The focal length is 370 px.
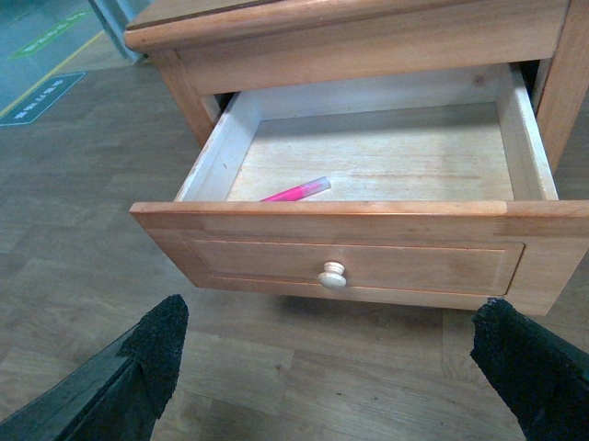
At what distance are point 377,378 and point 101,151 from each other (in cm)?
119.7

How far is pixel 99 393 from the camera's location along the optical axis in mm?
65

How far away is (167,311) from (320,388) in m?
0.57

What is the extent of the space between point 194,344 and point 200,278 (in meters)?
0.34

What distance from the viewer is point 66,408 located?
6.1cm

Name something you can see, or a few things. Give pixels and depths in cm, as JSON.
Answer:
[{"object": "marker", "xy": [296, 191], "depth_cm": 43.8}, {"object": "single round knob", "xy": [333, 275], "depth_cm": 31.6}]

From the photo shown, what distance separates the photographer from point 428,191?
0.40m

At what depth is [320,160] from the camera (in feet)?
1.57

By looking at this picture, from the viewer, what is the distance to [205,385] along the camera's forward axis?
646 mm

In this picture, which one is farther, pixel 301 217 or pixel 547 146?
pixel 547 146

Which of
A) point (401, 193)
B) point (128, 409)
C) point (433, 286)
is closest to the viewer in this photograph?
point (128, 409)

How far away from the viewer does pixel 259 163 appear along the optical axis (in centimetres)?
50.5

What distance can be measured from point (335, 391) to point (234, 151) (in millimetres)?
406

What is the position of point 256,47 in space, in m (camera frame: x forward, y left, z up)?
(0.385, 0.041, 0.188)

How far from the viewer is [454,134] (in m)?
0.45

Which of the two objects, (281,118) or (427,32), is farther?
(281,118)

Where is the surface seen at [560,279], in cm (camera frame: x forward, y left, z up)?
(28.1, -20.6, -4.2)

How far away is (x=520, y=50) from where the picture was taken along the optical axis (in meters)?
0.33
